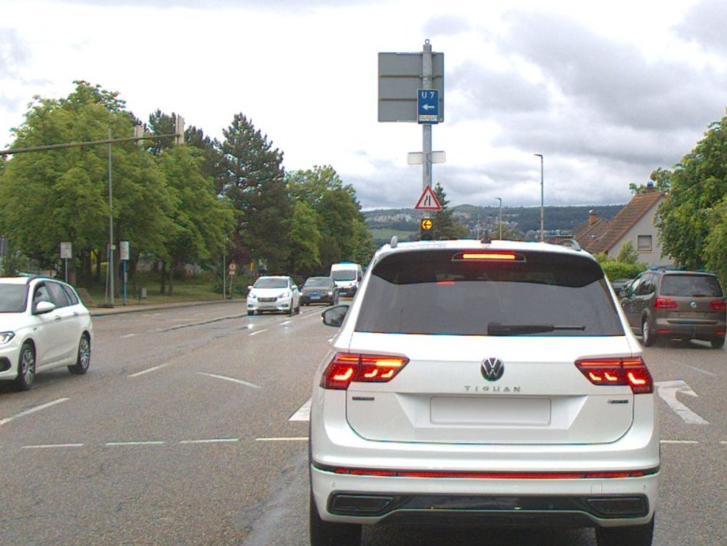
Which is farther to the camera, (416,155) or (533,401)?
(416,155)

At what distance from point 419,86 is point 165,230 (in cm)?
3599

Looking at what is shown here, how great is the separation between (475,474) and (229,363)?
15242mm

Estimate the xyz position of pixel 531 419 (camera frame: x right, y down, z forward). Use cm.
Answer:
(80, 66, 558)

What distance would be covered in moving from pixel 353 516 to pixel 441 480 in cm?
43

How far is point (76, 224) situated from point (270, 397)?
4610 cm

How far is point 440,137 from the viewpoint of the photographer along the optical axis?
35.7m

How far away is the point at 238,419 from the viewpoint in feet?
40.8

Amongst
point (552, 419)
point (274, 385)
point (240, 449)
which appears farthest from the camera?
point (274, 385)

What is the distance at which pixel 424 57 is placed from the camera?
35572mm

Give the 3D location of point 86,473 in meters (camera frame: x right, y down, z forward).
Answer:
(-2.10, 1.46, 9.33)

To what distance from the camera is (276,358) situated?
2135 cm

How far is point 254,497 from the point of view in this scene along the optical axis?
8.17 metres

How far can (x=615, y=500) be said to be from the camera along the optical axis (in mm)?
5440

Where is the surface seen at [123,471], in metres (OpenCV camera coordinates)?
(-1.82, 1.44, 9.28)

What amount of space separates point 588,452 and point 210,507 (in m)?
3.21

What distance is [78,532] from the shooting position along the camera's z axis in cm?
721

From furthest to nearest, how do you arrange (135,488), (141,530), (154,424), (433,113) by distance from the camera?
(433,113), (154,424), (135,488), (141,530)

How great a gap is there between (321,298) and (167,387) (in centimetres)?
4610

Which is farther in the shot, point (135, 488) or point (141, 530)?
point (135, 488)

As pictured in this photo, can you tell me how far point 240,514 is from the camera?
299 inches

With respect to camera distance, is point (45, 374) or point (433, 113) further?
point (433, 113)

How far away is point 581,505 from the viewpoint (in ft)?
17.8
